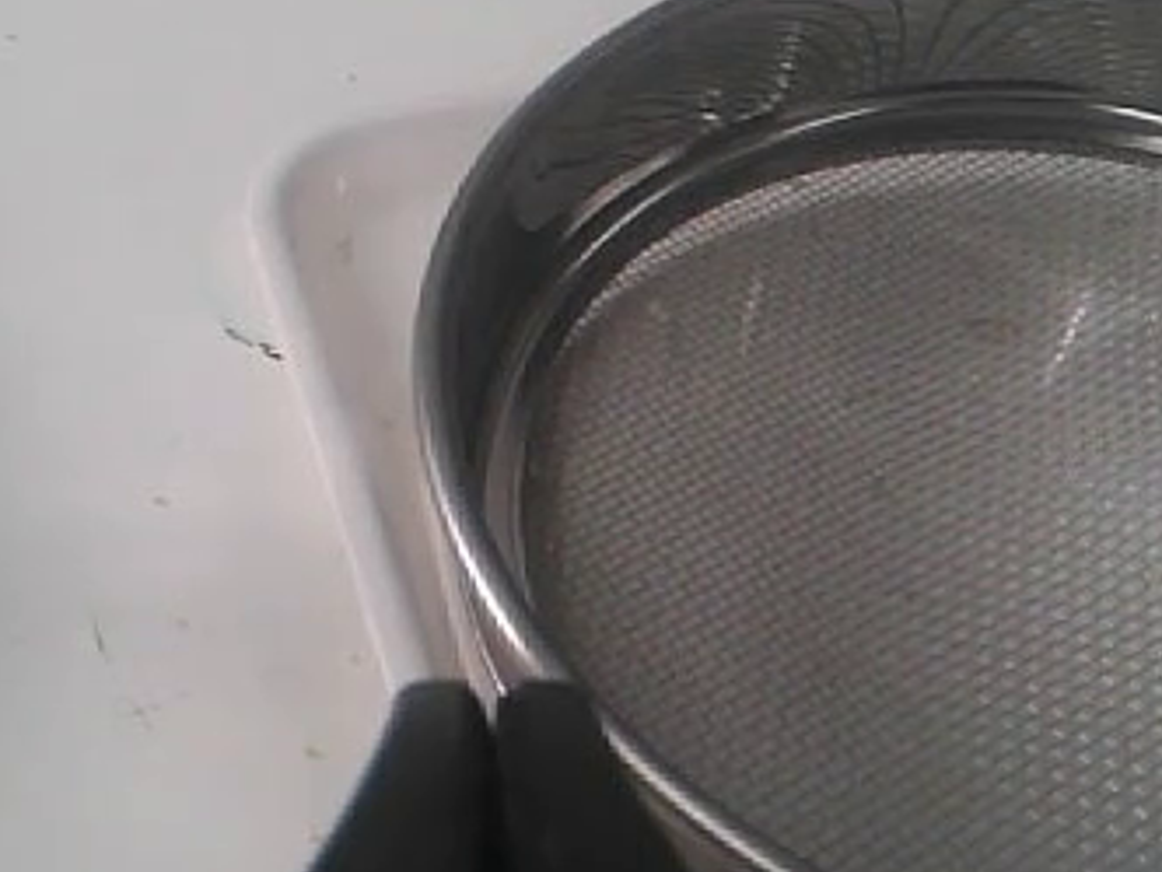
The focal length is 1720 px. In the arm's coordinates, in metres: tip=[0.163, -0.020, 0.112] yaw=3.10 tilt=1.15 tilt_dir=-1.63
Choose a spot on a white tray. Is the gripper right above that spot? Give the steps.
White tray: at (341, 271)
Spot straight below the gripper: below the image
Error right in the image ~ -0.021 m
Error up in the image ~ 0.187 m
Image right, in the arm's axes = (cos(yaw), sin(yaw)) = (cos(3.10), sin(3.10)) = (-0.999, 0.042)
Image up, in the arm's axes = (-sin(yaw), cos(yaw)) = (-0.042, -0.999)
Move = error right * image right + error up * image up = -0.021 * (-0.999, 0.042) + 0.187 * (-0.042, -0.999) = (0.013, -0.188) m
Target = tip + move = (0.163, -0.020) + (0.013, -0.188) = (0.176, -0.208) m
Length of the move = sqrt(0.013**2 + (-0.188)**2) = 0.188 m
Lined up (within 0.02 m)? 0.188 >= 0.02, so no
